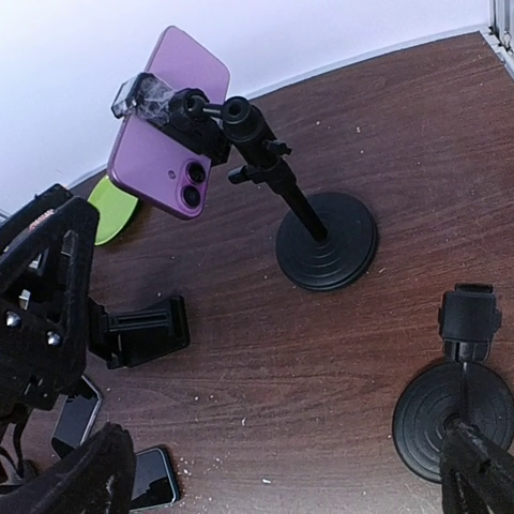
Prompt: To slide the purple phone seen at 151,166 toward the centre of the photo, which side of it should I push, left or right?
Response: Left.

Prompt: To get the purple phone seen at 151,166 out of the picture by the longest sideways route, do I slide it right or left?
Response: Right.

